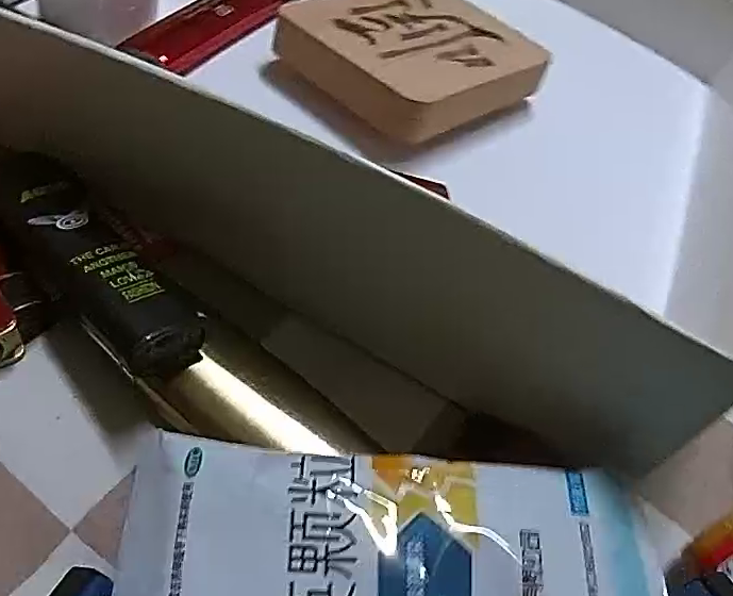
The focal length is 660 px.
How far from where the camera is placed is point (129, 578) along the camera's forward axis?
9.5 centimetres

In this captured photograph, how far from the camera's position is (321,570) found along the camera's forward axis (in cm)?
9.4

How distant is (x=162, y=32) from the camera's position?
19.2 centimetres

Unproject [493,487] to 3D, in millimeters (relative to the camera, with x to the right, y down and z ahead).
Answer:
(21, 32, 107)

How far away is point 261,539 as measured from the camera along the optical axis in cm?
9.7

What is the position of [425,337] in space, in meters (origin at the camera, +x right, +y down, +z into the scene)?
(0.011, 0.008, 0.127)

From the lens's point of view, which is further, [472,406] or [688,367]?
[472,406]

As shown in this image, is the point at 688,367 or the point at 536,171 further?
the point at 536,171

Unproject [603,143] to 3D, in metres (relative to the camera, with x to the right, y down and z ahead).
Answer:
(0.086, -0.059, 0.226)

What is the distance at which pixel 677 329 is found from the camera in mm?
97

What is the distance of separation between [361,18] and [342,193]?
0.360 ft

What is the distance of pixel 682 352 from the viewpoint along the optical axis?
99 mm

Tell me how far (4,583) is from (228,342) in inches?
2.48

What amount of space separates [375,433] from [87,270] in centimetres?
6.6

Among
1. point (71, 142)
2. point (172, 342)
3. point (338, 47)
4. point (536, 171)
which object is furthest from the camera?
point (536, 171)

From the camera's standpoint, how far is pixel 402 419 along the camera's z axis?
5.25 inches

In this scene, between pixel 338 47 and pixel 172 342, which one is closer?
pixel 172 342

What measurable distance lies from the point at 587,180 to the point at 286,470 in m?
0.151

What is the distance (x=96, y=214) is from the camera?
0.132m

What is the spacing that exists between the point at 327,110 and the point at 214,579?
5.52 inches

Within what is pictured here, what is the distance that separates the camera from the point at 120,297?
117 millimetres

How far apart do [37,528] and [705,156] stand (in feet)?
0.853

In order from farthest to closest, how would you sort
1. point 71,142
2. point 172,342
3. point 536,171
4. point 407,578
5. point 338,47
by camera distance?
point 536,171 > point 338,47 > point 71,142 > point 172,342 > point 407,578
